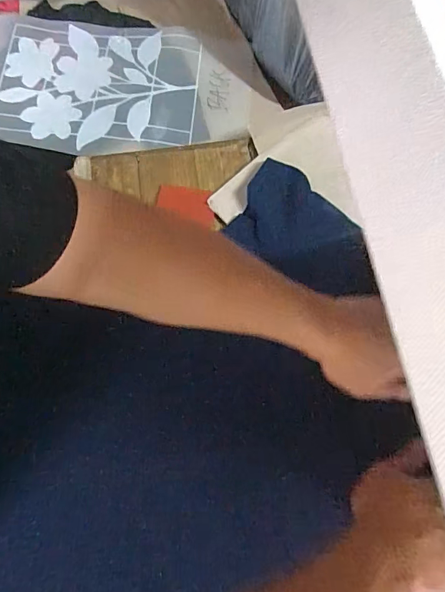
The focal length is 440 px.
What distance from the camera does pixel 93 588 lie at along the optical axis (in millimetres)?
563

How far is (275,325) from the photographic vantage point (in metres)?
0.396

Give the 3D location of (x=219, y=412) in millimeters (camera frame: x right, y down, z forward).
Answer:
(-6, 148, 608)

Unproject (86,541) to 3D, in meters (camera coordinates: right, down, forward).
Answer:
(-0.172, 0.299, 0.586)

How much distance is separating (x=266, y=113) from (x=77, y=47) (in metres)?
0.430

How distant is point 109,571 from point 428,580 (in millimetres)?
368

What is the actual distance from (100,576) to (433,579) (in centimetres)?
37.7

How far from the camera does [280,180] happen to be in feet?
2.127

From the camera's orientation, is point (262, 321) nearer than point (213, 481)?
Yes

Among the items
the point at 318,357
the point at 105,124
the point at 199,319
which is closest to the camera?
the point at 199,319

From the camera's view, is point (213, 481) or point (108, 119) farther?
point (108, 119)

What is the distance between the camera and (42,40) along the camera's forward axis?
829 millimetres

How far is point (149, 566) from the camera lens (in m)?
0.570

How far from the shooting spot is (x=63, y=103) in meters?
0.812

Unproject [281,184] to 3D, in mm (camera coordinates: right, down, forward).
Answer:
(87, -170, 646)

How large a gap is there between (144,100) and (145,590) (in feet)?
2.490

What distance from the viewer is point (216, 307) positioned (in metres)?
0.368

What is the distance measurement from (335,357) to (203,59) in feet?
2.284

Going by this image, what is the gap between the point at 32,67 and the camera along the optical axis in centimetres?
81.6

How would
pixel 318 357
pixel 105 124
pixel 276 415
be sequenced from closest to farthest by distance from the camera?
pixel 318 357, pixel 276 415, pixel 105 124

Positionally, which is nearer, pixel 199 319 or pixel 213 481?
pixel 199 319

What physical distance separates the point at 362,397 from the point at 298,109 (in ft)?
1.631

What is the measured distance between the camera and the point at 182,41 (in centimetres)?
82.9
